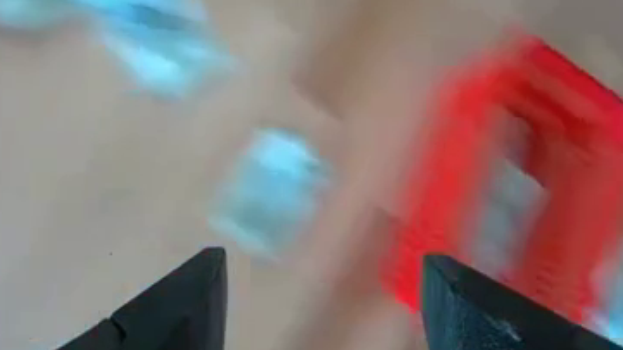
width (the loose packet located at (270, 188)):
0.046 m
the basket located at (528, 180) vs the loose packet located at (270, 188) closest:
the loose packet
